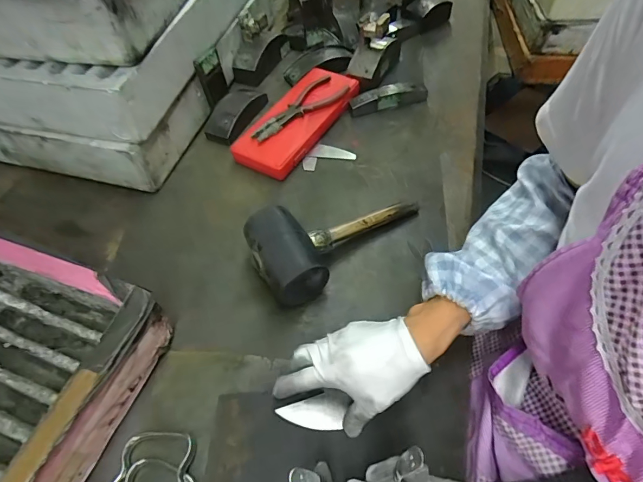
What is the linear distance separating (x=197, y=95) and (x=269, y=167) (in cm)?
18.6

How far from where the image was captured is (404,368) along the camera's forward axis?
33.8 cm

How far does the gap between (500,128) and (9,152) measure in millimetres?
1586

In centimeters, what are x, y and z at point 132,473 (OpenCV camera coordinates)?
(-17.9, 22.0, 37.5)

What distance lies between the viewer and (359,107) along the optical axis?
68.9 centimetres

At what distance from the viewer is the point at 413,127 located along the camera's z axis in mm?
669

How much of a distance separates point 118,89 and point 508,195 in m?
0.468

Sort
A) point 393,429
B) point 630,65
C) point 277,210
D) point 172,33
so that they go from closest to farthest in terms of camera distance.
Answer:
point 630,65 < point 393,429 < point 277,210 < point 172,33

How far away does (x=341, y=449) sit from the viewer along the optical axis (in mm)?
382

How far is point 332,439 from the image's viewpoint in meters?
0.387

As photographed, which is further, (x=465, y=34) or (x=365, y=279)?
(x=465, y=34)

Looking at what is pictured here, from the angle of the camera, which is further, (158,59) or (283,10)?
(283,10)

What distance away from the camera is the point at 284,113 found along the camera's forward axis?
63.8 centimetres

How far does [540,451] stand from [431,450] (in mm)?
101

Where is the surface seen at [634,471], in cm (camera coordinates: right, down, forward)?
(17.6, 13.0, 22.2)

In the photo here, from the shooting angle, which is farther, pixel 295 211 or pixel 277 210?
pixel 295 211

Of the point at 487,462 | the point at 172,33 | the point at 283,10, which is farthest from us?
the point at 283,10

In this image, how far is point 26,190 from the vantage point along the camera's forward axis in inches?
26.18

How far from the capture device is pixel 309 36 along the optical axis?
0.749 meters

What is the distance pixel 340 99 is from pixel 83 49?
1.227 ft

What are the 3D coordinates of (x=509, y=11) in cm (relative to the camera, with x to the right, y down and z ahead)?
(62.3, -76.2, 131.0)

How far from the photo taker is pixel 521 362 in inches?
14.45

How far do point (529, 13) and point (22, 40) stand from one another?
47.55 inches
